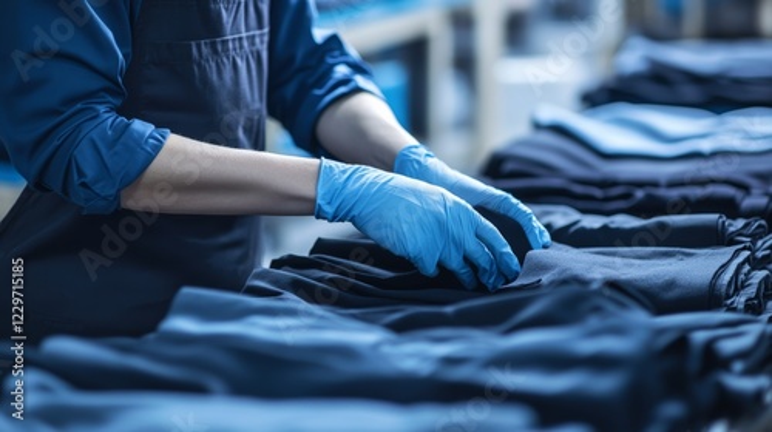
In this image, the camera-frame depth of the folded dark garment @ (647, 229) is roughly 169 centimeters.
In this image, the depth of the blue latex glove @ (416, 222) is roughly 158 centimeters.
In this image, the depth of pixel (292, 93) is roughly 193 centimeters.
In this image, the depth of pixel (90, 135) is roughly 158 centimeters.
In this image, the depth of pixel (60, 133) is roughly 159 centimeters.
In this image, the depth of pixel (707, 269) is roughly 156 centimeters.
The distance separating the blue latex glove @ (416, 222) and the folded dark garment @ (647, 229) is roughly 26 centimeters.
